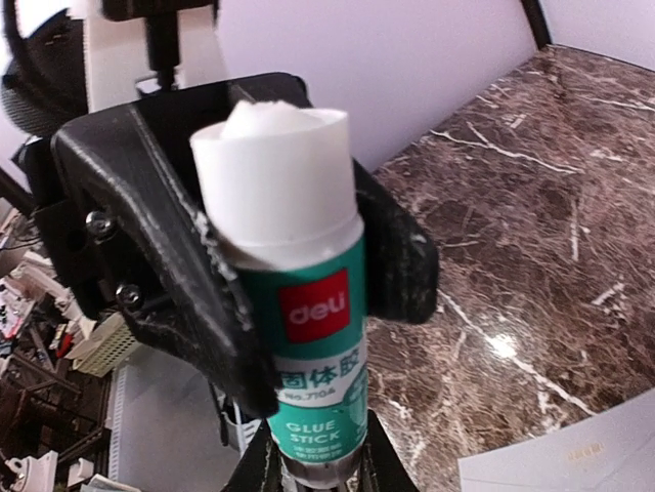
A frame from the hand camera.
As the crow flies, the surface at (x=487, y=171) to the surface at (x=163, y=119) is 18.0 inches.
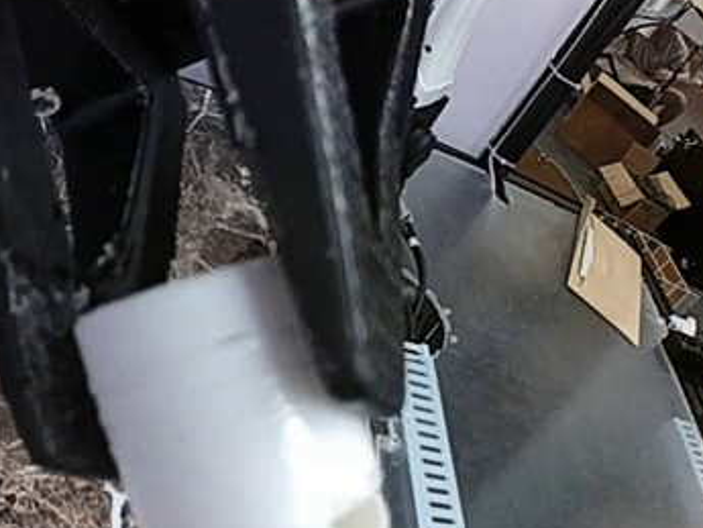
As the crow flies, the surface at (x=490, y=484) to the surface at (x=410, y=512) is 3.2 inches.
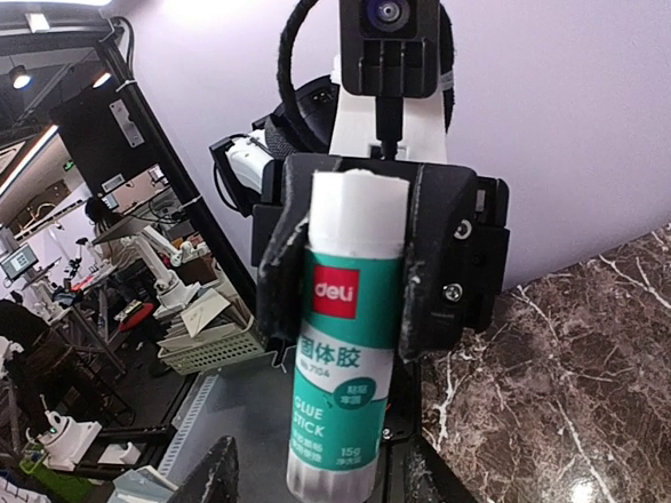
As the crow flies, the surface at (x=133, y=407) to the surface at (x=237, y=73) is 101.7 inches.
